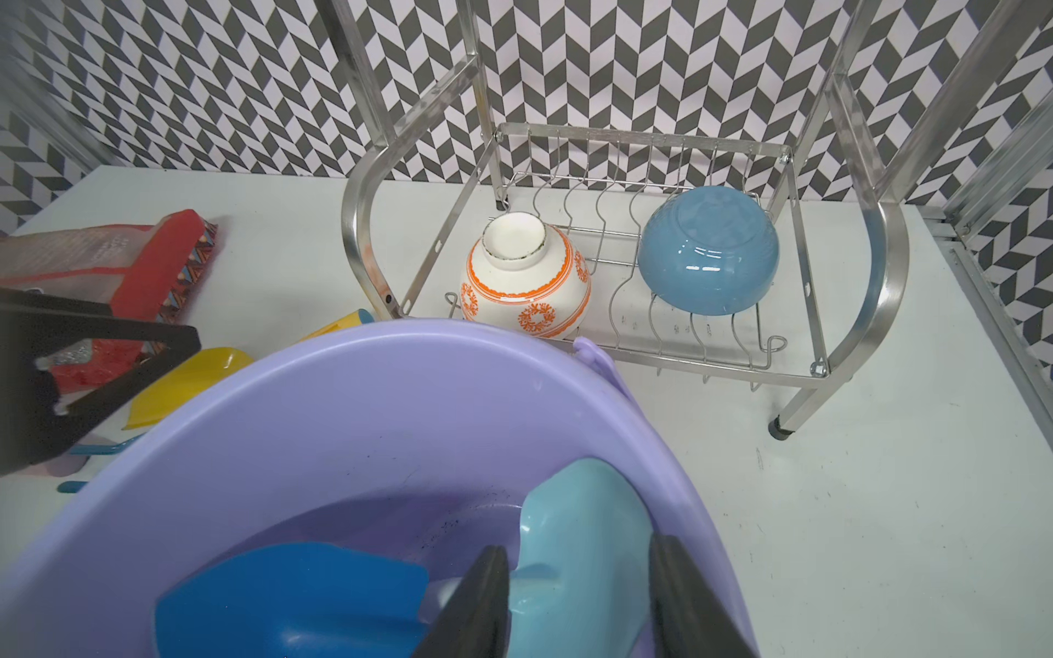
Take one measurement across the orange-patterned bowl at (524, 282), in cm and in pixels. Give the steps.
Actual size ≈ 9.6 cm
Edges: (467, 259), (590, 289)
Size in pixels = √((590 − 467)² + (289 − 259)²) = 127 px
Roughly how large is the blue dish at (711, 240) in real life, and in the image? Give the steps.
Actual size ≈ 9.8 cm
Edges: (697, 313), (722, 187)
Size in pixels = √((722 − 697)² + (313 − 187)²) = 128 px
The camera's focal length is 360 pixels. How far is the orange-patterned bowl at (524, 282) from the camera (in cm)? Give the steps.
Depth = focal length × actual size ÷ size in pixels = 360 × 9.6 ÷ 127 = 27.2 cm
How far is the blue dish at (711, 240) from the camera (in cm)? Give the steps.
Depth = focal length × actual size ÷ size in pixels = 360 × 9.8 ÷ 128 = 27.6 cm
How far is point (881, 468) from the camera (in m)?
0.28
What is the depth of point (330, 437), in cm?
15.7
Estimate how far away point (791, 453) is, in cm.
29.0
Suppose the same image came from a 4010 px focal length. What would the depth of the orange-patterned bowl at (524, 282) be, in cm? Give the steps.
Depth = focal length × actual size ÷ size in pixels = 4010 × 9.6 ÷ 127 = 303.1 cm
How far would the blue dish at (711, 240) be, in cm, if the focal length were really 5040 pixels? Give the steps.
Depth = focal length × actual size ÷ size in pixels = 5040 × 9.8 ÷ 128 = 385.9 cm
